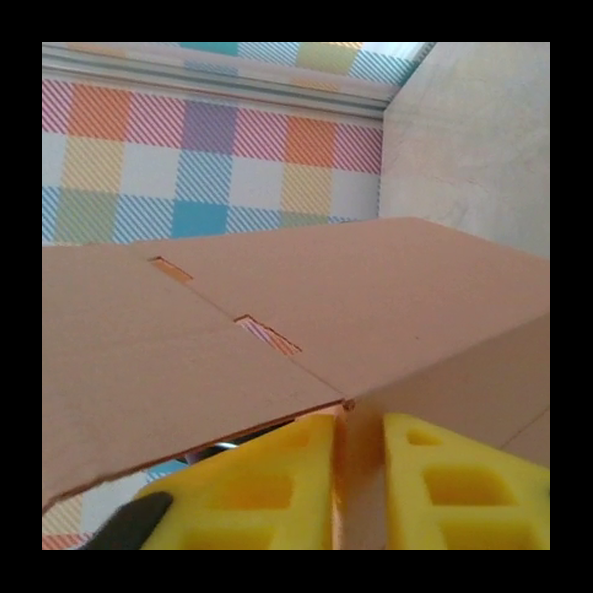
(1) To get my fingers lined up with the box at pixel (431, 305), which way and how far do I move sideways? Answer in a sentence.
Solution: The off-center distance of the box at pixel (431, 305) from the gripper centerline is 2.1 cm to the right.
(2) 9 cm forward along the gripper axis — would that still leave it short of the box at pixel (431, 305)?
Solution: No
